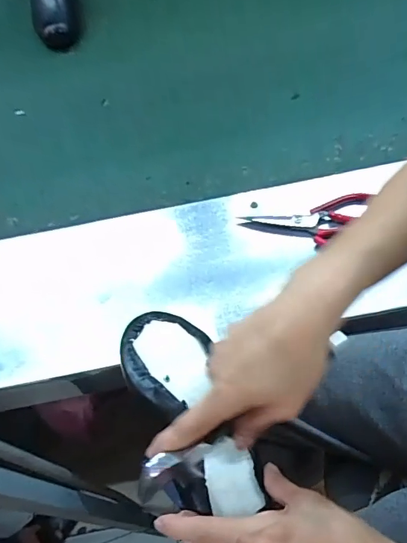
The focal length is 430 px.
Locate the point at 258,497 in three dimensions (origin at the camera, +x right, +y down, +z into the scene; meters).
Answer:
(0.042, 0.176, 0.297)

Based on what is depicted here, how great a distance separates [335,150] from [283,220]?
0.584 feet

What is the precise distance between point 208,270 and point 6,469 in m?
0.326

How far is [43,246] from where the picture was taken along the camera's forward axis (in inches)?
26.30

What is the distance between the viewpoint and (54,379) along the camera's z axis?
0.553m

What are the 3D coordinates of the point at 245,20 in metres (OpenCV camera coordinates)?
(0.105, -0.455, 0.984)

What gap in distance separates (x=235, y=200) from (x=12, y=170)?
397mm

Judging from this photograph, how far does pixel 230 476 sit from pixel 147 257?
351 millimetres

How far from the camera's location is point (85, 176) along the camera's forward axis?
82.0 centimetres

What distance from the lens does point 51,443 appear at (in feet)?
3.142

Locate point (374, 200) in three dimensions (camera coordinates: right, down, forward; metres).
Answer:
(0.123, -0.044, 0.305)

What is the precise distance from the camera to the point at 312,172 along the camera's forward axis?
700 mm

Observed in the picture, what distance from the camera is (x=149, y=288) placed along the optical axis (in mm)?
584

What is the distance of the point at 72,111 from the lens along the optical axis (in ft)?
3.055

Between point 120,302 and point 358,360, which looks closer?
point 358,360

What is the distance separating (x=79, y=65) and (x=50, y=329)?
2.017 ft

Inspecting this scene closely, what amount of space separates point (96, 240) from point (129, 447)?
0.601 m

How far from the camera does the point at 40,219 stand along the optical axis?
29.72 inches

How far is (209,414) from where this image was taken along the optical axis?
0.897ft
